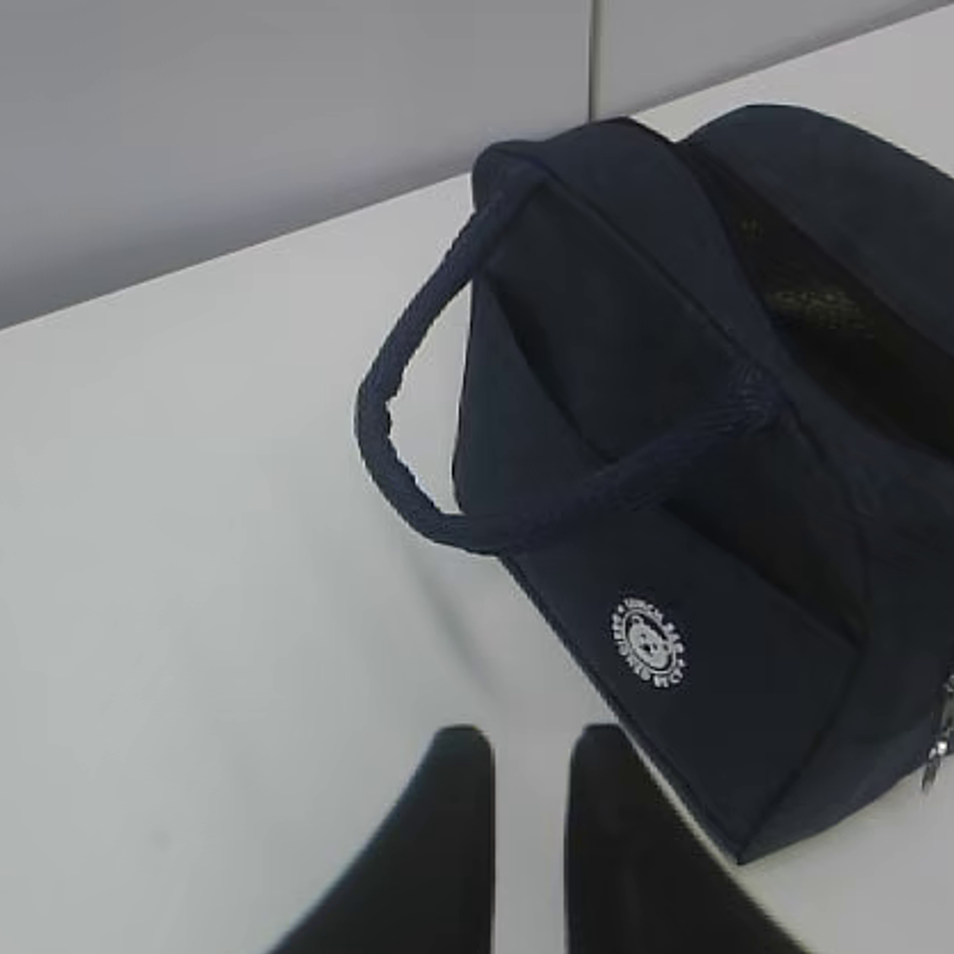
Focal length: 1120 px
Q: How far does the hand need to go straight ahead to be even with the small white round logo near [651, 640]? [centimetres] A rough figure will do. Spell it out.
A: Twenty-three centimetres.
Q: Please say whether the small white round logo near [651, 640] lies to the right of the robot's hand. Answer yes or no.
A: Yes.
